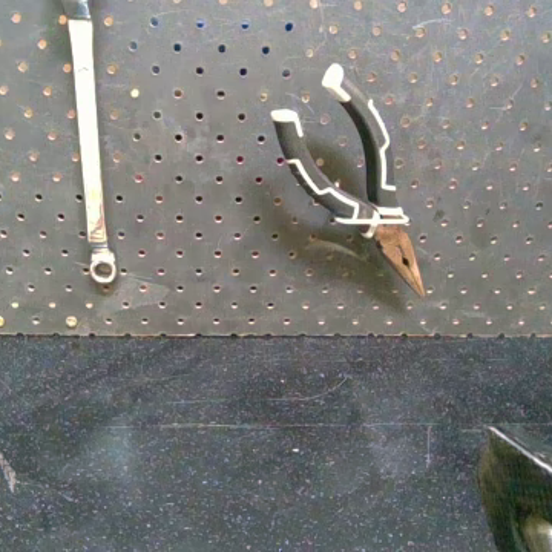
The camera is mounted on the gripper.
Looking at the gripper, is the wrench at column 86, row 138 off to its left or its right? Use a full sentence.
Relative to the gripper, the wrench at column 86, row 138 is on the left.

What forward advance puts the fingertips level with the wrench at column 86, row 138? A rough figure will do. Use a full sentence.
Only counting the approach direction, the wrench at column 86, row 138 is forward of the fingertip plane by 9 inches.

